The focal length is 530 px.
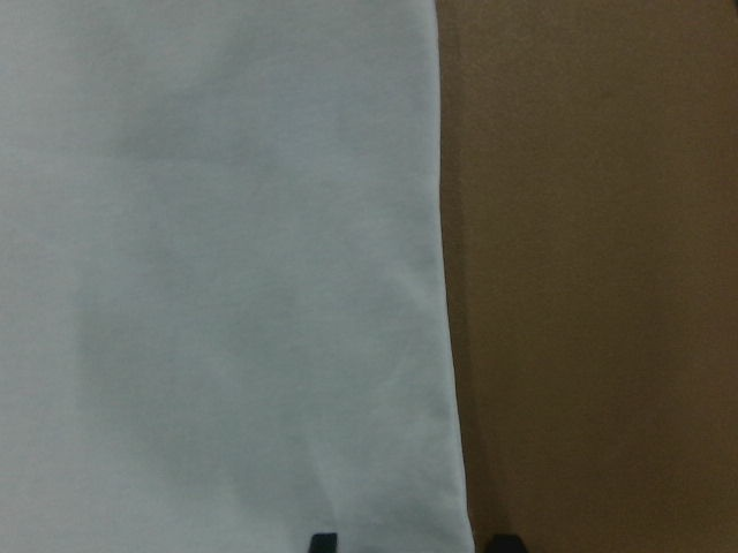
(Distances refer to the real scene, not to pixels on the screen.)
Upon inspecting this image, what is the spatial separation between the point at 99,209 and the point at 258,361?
66 mm

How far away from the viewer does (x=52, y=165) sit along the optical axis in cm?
16.0

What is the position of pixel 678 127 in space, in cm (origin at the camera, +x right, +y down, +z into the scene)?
(8.9, -4.3, 15.4)

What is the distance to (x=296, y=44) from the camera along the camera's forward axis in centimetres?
15.9

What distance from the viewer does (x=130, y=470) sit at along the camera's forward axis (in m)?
0.155

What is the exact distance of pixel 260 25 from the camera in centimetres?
16.0

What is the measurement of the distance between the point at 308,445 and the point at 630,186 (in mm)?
119

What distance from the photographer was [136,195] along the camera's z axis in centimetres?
15.9

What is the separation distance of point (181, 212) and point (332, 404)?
0.236 feet

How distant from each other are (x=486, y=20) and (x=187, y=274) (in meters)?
0.116

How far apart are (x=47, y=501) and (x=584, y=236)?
0.174 meters

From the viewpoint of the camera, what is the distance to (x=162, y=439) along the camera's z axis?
155mm

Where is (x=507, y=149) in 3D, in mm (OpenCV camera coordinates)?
(40, -37, 156)

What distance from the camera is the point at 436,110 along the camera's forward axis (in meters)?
0.157

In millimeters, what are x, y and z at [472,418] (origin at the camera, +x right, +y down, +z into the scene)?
(29, 41, 152)

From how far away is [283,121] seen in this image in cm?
15.8

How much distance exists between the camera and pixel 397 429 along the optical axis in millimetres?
152

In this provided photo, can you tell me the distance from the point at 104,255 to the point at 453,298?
0.104 metres
